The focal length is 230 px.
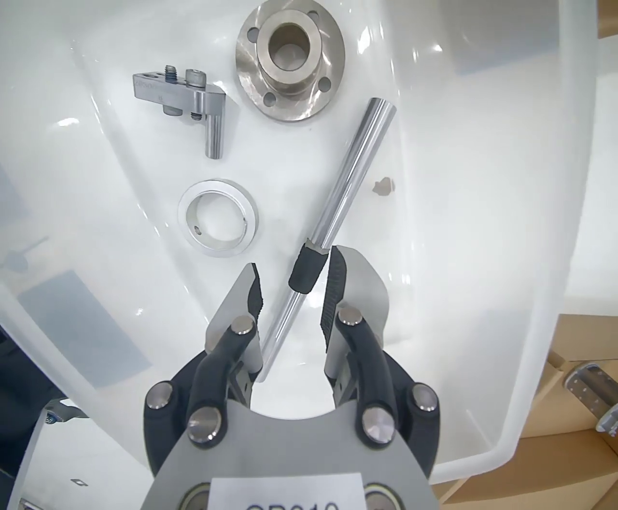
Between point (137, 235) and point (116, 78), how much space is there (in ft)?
0.33

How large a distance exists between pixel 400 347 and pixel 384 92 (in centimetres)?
20.5

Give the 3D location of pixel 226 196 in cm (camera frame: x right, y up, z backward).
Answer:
(-5.1, 3.5, -15.5)

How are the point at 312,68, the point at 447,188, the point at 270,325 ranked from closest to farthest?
the point at 312,68 → the point at 447,188 → the point at 270,325

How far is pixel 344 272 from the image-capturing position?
0.10 m

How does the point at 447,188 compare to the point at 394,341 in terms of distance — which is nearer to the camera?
the point at 447,188

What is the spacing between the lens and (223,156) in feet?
0.48

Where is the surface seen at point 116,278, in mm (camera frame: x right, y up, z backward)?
(-149, -24, -181)

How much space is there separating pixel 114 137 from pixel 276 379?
0.783 feet

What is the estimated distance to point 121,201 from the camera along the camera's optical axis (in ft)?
0.52

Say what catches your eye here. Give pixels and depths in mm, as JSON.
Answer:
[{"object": "steel rod", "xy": [358, 159], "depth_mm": 140}, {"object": "flange", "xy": [289, 67], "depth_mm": 125}]

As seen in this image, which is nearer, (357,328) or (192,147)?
(357,328)

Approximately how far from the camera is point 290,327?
205mm

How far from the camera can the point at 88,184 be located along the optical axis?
0.500ft

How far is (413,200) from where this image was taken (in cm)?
15.7

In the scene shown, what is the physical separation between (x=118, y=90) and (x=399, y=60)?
0.17m

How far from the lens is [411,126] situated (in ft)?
0.45

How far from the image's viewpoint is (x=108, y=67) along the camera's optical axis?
0.13m
